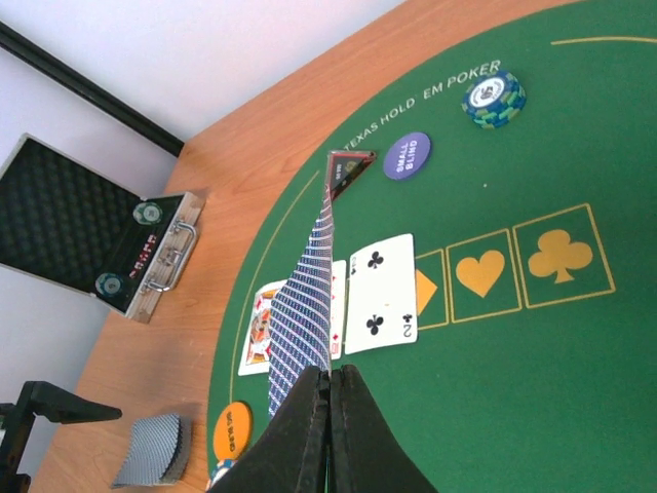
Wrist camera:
In this frame rotated by 180 degrees, is the thin card at x=382, y=305 to the right or left of the orange chip at x=233, y=428?
1. right 2. left
Answer:
2
If a printer prints this photo starting from its top edge, which of the thin card at x=382, y=305 or the orange chip at x=233, y=428 gets printed first?
1. the thin card 2. the orange chip
Answer:
1
Which side of the frame, right or left, would you cut away to lose the orange chip at x=233, y=428 while keeping the purple chip at x=407, y=156?
1. right 2. left
Answer:
2
Turn the image upside down: which of the purple chip at x=407, y=156 or the thin card at x=382, y=305 would now appear lower?
1. the thin card 2. the purple chip
Answer:
2
